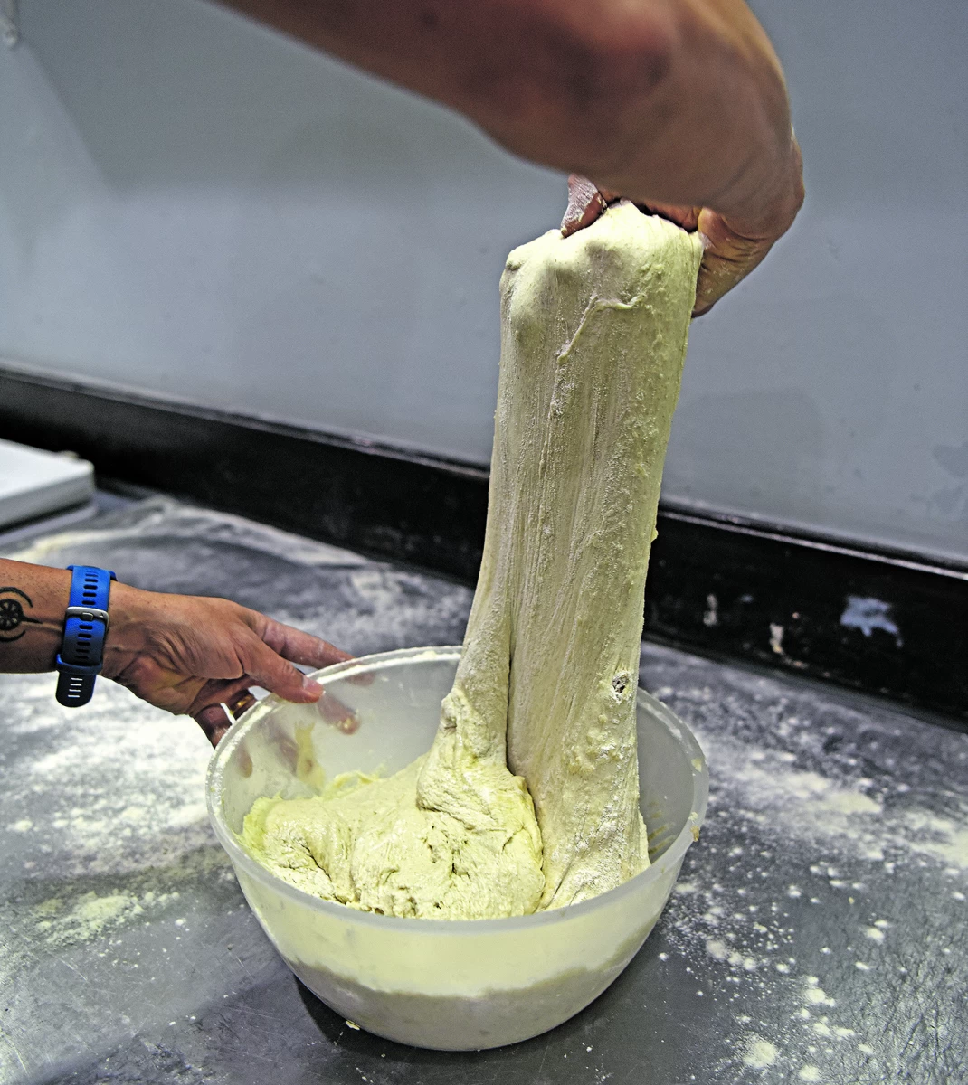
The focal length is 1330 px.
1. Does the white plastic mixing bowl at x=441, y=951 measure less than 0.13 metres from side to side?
no
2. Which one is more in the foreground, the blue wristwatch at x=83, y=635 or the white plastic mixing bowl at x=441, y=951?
the white plastic mixing bowl
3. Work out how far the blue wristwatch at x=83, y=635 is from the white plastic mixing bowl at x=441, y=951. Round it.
about 0.31 metres
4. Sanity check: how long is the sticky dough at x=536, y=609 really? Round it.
about 0.40 metres
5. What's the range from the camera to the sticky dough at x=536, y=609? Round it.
about 0.75 metres
